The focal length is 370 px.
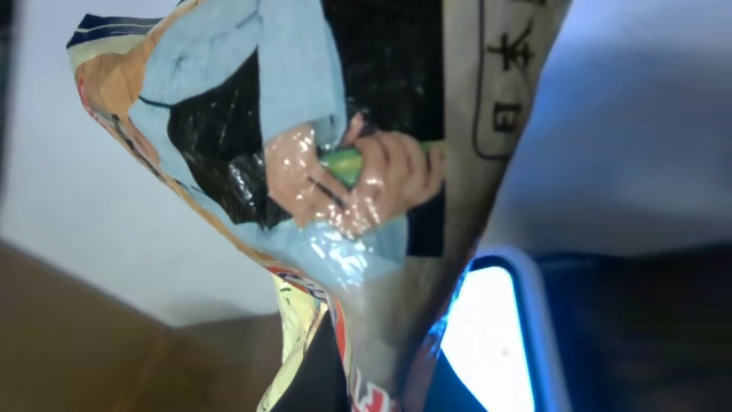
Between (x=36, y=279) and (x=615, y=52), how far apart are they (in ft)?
3.041

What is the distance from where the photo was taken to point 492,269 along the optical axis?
7.50 inches

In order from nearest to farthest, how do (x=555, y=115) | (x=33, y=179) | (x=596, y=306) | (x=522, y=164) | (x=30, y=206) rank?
1. (x=555, y=115)
2. (x=522, y=164)
3. (x=596, y=306)
4. (x=33, y=179)
5. (x=30, y=206)

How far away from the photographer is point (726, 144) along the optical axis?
0.159m

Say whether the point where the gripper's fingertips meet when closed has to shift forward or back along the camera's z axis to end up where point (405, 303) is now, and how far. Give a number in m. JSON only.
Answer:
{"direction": "back", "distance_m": 0.035}

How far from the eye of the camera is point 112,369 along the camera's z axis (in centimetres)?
73.5

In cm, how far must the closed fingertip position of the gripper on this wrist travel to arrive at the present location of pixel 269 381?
38.2

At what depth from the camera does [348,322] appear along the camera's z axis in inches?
2.41

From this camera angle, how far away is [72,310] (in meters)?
0.721

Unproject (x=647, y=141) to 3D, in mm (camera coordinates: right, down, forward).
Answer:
(131, -29, 169)

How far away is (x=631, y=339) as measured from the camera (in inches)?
8.05

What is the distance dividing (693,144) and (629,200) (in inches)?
1.65

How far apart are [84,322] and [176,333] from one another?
172 mm

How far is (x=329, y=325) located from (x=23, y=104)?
1.225 feet

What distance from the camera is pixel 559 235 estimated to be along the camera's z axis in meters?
0.232

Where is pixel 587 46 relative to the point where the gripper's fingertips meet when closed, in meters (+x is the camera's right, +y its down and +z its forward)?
(0.090, -0.098, 0.052)

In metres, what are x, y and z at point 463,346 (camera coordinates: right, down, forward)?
(0.049, 0.069, 0.179)

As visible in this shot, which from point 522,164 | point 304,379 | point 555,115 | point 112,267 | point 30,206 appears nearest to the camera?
point 304,379

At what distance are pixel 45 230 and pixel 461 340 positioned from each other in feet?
2.132

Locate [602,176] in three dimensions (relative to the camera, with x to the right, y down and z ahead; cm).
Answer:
(12.4, -1.4, 19.1)

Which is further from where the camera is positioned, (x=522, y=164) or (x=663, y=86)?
(x=522, y=164)

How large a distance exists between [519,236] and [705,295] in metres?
0.096

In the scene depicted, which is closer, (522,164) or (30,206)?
(522,164)

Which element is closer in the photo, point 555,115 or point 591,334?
point 555,115

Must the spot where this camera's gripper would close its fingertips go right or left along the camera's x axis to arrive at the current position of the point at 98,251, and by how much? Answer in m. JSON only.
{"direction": "left", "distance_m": 0.402}

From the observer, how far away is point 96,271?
664mm

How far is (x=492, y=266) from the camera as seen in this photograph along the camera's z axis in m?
0.192
